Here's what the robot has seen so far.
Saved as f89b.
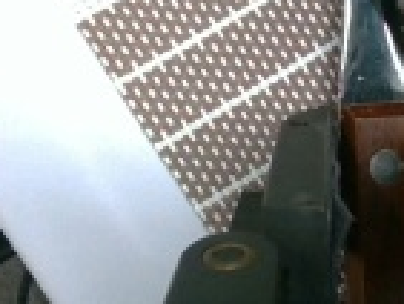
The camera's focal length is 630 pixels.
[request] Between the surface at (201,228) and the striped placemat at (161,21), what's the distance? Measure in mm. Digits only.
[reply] 36
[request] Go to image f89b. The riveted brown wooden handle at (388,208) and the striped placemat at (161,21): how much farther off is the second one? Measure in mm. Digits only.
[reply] 25
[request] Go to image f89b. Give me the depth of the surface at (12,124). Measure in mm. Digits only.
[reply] 112
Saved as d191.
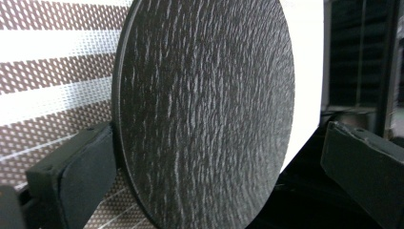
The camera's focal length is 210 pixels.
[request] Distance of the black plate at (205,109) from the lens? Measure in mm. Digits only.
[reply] 145
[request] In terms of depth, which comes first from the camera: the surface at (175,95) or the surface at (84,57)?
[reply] surface at (84,57)
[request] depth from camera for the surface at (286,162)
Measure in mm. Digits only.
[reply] 298
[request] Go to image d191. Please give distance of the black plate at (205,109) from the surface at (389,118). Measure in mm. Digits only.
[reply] 1130
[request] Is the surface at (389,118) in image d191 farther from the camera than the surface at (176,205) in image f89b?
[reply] yes
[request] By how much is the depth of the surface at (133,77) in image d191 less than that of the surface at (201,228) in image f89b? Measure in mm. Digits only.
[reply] 20
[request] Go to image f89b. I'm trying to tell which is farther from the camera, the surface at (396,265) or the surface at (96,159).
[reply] surface at (96,159)
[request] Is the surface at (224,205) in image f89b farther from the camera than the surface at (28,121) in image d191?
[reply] yes
